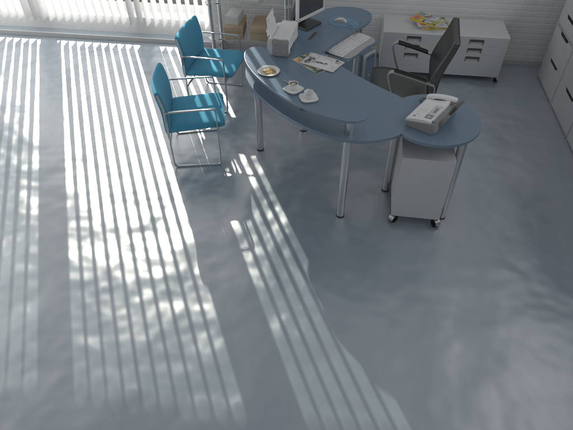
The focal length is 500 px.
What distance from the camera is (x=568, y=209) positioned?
151 inches

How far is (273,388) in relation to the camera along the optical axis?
110 inches

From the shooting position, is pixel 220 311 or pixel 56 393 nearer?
pixel 56 393

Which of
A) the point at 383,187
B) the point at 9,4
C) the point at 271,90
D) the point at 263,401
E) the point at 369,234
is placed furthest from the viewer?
the point at 9,4

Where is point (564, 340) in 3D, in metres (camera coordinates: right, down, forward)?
(1.69, 0.76, 3.01)

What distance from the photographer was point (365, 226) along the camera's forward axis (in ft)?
12.1

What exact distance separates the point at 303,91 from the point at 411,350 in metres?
1.80

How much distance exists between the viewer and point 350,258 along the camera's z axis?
11.4 feet

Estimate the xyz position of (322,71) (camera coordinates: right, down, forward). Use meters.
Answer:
(0.27, -1.10, 3.83)

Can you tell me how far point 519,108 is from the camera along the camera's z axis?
191 inches

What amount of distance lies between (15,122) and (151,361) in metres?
3.06

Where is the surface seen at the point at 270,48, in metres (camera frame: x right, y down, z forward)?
(-0.13, -1.34, 4.00)

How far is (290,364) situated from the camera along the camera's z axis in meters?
2.89

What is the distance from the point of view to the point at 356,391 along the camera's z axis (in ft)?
9.11

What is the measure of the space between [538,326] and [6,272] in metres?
3.49

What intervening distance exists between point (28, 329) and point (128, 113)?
7.95 feet

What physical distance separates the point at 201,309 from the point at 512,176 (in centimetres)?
275

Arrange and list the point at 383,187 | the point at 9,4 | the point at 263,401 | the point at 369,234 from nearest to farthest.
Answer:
1. the point at 263,401
2. the point at 369,234
3. the point at 383,187
4. the point at 9,4

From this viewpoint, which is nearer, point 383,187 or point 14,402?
point 14,402

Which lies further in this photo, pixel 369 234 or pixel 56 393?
pixel 369 234

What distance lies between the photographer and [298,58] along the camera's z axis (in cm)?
398

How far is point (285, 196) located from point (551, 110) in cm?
286

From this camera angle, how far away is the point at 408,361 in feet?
9.54
